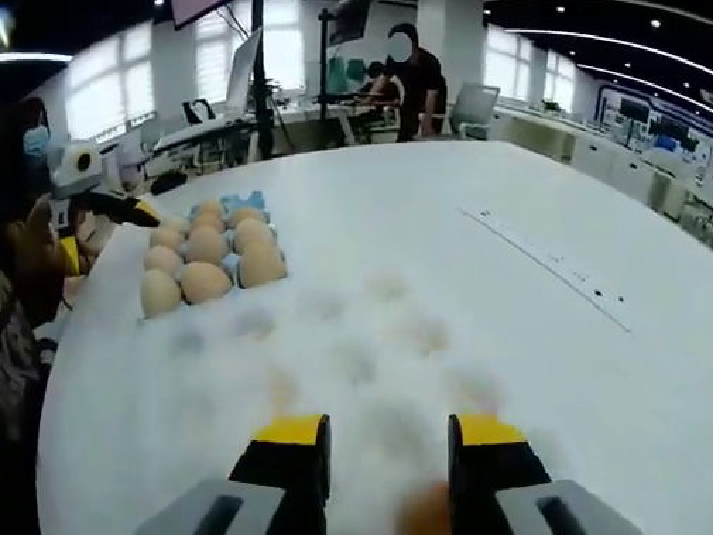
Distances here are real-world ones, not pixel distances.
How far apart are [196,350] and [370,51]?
15.276 feet

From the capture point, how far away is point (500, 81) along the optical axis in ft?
13.151

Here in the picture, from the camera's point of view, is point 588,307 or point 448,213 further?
point 448,213

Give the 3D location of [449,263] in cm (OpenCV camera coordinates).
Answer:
(9.7, -0.5, 30.1)

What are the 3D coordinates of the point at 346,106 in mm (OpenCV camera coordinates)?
(-98, -1179, 1964)

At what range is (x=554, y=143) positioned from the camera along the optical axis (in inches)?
99.90

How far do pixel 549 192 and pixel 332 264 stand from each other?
0.486m

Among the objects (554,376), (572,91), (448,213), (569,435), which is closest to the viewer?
(569,435)

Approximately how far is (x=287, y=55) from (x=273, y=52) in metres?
0.203

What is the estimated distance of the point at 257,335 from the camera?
19.2 cm

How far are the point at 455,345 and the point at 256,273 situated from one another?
0.541ft

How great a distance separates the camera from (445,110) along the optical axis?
2162 mm

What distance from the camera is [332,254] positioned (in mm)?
319

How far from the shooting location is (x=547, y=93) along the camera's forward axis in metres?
4.421

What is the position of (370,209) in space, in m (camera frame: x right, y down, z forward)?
(0.019, -0.081, 0.415)

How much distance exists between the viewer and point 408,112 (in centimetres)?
222.2

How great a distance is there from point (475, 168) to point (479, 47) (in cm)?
446.9

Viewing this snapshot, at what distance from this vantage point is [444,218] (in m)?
0.392

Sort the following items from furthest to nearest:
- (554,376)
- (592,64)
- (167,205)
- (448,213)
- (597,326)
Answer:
(592,64), (167,205), (448,213), (597,326), (554,376)

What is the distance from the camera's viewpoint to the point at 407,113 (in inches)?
88.11

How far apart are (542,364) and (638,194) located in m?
2.381

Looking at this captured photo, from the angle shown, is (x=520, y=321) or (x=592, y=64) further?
(x=592, y=64)

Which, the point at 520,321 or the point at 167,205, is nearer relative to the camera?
the point at 520,321
